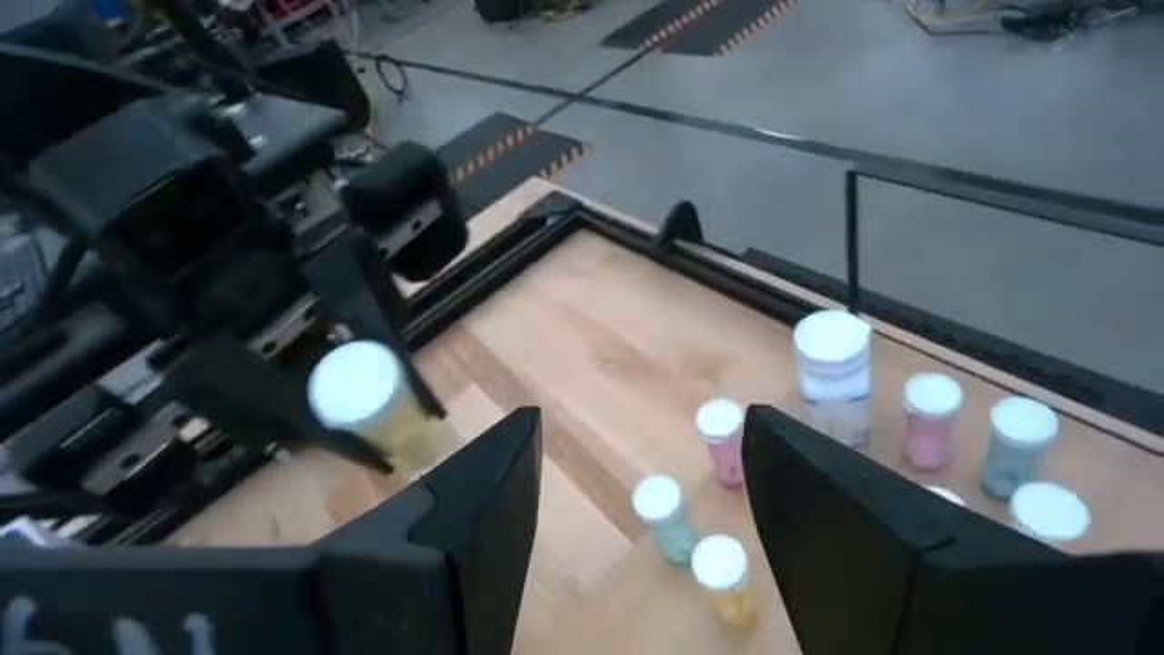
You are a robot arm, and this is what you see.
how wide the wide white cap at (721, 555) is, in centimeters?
2.6 centimeters
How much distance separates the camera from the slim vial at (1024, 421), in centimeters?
28.6 centimeters
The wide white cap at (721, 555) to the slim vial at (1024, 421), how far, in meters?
0.162 meters
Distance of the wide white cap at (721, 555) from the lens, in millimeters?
286 millimeters
